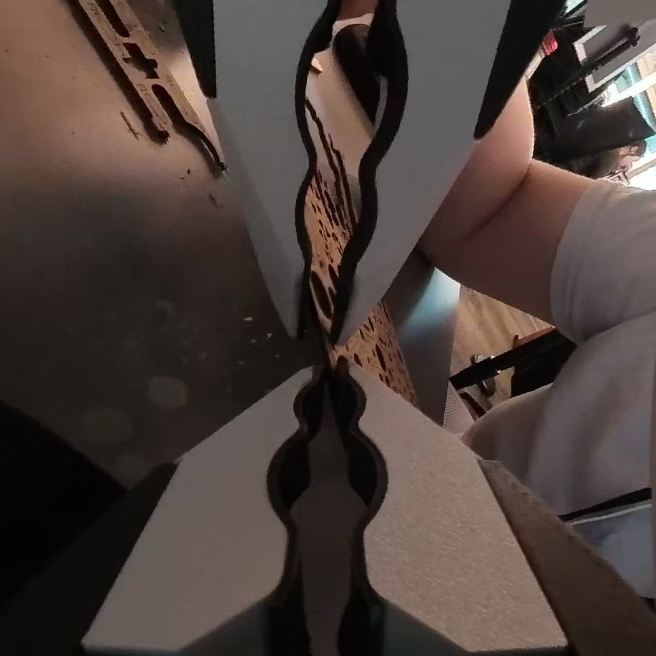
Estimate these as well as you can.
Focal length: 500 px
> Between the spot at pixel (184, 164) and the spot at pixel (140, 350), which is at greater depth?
The spot at pixel (184, 164).
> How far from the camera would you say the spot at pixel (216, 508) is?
8.2 cm.
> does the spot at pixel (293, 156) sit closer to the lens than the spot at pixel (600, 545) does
Yes.
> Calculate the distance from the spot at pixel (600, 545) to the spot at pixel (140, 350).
25.8 cm.
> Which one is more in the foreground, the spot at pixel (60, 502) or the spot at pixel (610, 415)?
The spot at pixel (60, 502).
